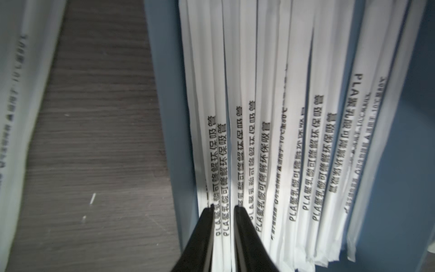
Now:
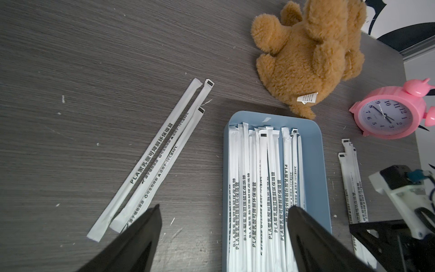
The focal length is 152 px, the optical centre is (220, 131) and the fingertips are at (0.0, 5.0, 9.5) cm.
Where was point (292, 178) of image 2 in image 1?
[366, 107]
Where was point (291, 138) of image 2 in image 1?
out of view
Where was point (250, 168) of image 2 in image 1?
[258, 88]
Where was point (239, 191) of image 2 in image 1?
[229, 142]
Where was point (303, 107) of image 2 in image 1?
out of view
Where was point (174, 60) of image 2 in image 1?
out of view
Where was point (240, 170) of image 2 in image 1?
[229, 94]
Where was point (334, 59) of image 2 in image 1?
out of view
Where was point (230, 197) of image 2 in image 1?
[204, 156]
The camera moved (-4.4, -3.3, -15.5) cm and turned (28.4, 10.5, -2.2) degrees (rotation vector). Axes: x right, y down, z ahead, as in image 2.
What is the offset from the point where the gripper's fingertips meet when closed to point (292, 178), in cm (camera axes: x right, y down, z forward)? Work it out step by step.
Match in image 1: (366, 107)
Lens distortion: small
With the camera's turn undone = (366, 107) rotated by (-28.4, -10.5, 2.2) degrees = (325, 188)
Disparity in x = 325 - 292 = 33 px
Pixels from centre = 325 - 220 = 105 px
Depth = (focal length * move right - pixels from centre * move ahead) / disparity = (152 * (-4.4) - 105 * (-15.5)) / 33 = (-668.8 - (-1627.5)) / 33 = 958.7 / 33 = 29.1 cm
Right of the camera ~ 13.6 cm
Down from the camera ~ 8.4 cm
From the fingertips = (right, down, depth) - fingertips = (13.6, 8.4, 29.1) - (0.0, 5.0, 9.5) = (13.6, 3.4, 19.6) cm
Between the fingers? no
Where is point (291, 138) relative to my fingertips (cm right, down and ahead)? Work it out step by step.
Match in image 1: out of view, so can't triangulate
Estimated depth ~ 29.7 cm
Right of the camera ~ 13.7 cm
Down from the camera ~ 1.3 cm
From the fingertips = (right, down, depth) - fingertips = (13.7, 1.3, 29.7) - (0.0, 5.0, 9.5) = (13.7, -3.7, 20.2) cm
Between the fingers? no
